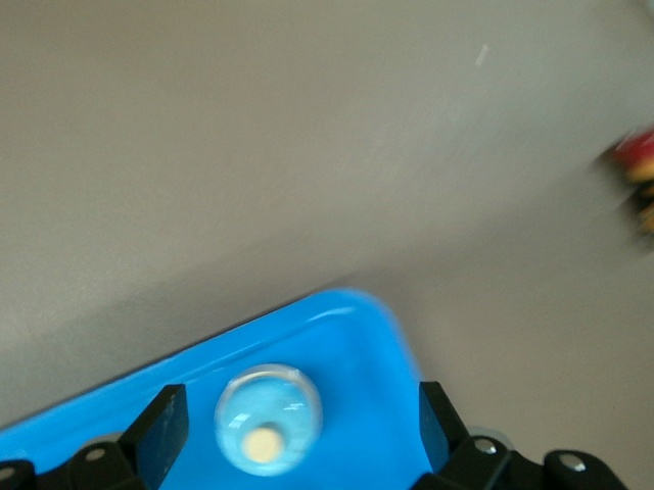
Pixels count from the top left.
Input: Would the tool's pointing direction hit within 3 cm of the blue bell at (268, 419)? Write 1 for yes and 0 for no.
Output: 0
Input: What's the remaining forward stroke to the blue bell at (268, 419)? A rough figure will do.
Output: Looks like 6 cm.
